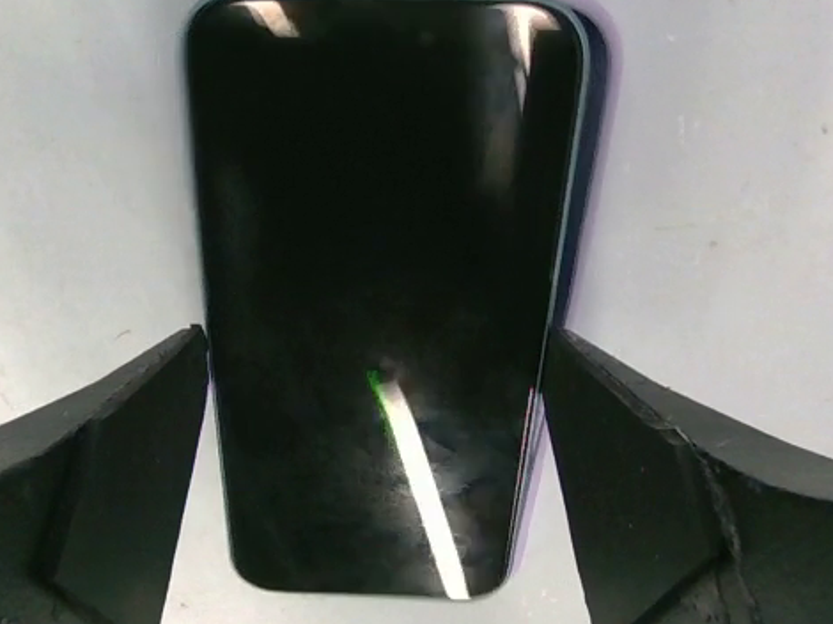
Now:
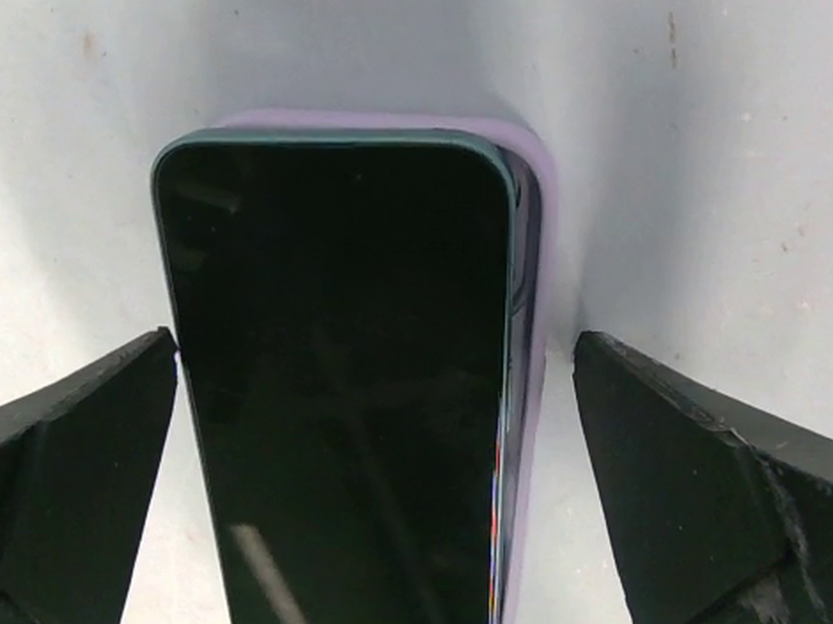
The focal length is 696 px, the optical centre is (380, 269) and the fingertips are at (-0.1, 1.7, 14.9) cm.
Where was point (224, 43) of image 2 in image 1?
out of view
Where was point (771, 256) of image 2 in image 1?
[811, 138]
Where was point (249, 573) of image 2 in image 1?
[252, 492]
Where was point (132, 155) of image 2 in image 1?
[156, 18]
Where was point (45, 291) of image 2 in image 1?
[38, 177]
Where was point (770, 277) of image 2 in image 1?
[809, 159]
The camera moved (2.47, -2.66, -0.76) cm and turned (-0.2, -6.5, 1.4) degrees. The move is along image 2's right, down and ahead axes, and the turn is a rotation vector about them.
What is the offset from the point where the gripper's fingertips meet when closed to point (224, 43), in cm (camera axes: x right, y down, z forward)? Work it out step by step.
Same point in image 1: out of view, so can't triangulate
Depth by eye ≈ 14.4 cm
Right of the camera = (x − centre x) × depth / focal length = (224 − 380) × 14.4 / 696 = -3.2 cm
Down from the camera = (y − centre y) × depth / focal length = (43 − 269) × 14.4 / 696 = -4.7 cm
From the fingertips = (right, down, depth) − fingertips = (-3.2, -4.7, 14.4) − (-0.1, 1.7, 14.9) = (-3.1, -6.4, -0.5) cm
Between the fingers? no
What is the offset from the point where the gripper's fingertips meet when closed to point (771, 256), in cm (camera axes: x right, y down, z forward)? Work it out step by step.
Same point in image 1: (811, 138)
Lens distortion: small
Corrected for the turn = (811, 138) rotated by (0.2, 6.5, -1.4) degrees = (926, 112)
Parallax in x = 926 − 771 = 155 px
Pixels from centre = 926 − 380 = 546 px
Depth = (focal length × move right − pixels from centre × move ahead) / parallax = (696 × 2.47 − 546 × (-0.76)) / 155 = (1719.12 − (-414.96)) / 155 = 2134.08 / 155 = 13.8 cm
Right of the camera ≈ 7.9 cm
Down from the camera ≈ -0.3 cm
From the fingertips = (right, down, depth) − fingertips = (7.9, -0.3, 13.8) − (-0.1, 1.7, 14.9) = (8.0, -2.0, -1.1) cm
Between the fingers? no
